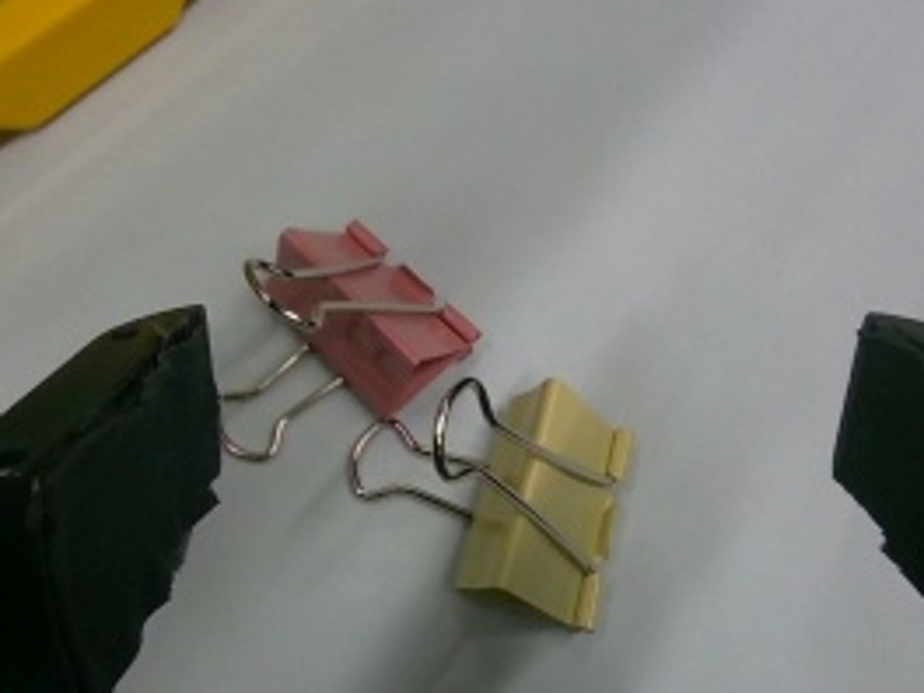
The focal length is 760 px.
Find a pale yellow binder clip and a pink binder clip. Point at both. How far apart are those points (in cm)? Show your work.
Pale yellow binder clip: pixel (554, 470), depth ≈ 14.5 cm
Pink binder clip: pixel (369, 316), depth ≈ 15.3 cm
Gap in the image plane ≈ 4.7 cm
Depth gap = 15.3 - 14.5 = 0.8 cm
Total distance = √(gap in the image plane² + depth gap²) = √(4.7² + 0.8²) = 4.8 cm
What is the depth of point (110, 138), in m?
0.19
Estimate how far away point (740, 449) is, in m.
0.17
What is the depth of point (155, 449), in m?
0.08
